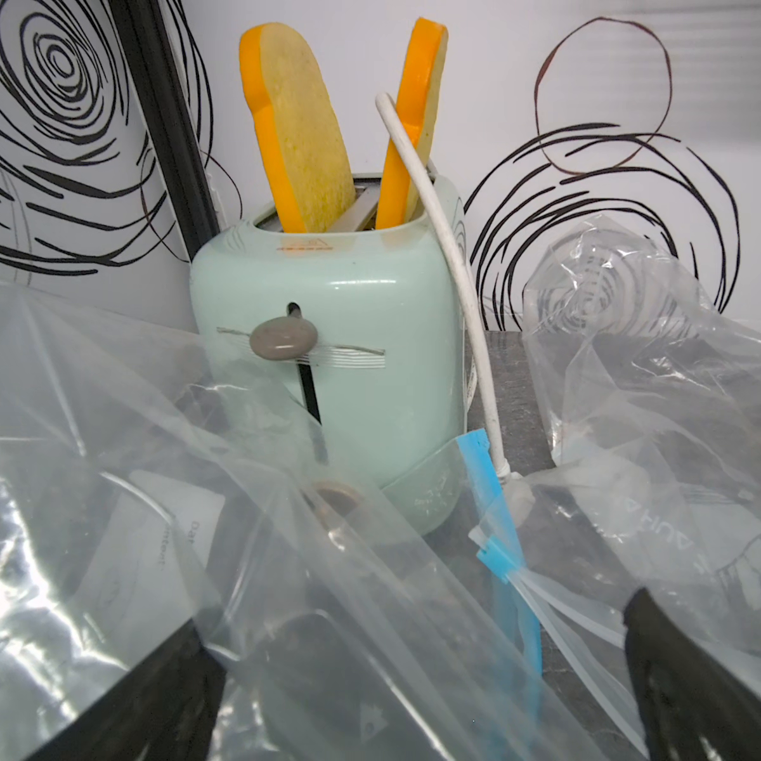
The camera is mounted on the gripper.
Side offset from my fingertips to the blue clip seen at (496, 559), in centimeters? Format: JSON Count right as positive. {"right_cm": 2.7}
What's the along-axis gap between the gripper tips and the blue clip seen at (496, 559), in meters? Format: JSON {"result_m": 0.048}
